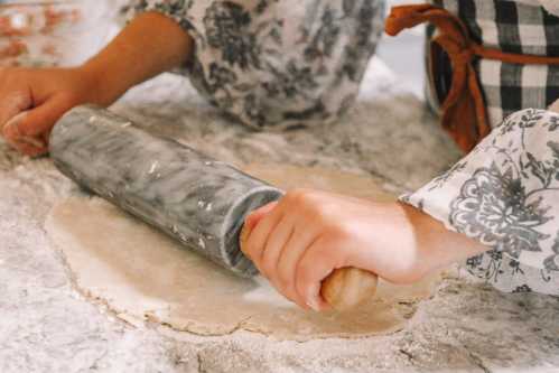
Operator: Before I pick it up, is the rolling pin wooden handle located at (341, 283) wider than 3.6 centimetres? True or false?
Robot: false
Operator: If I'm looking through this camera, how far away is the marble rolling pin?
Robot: 86.2 centimetres
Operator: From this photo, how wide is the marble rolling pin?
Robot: 5.9 centimetres
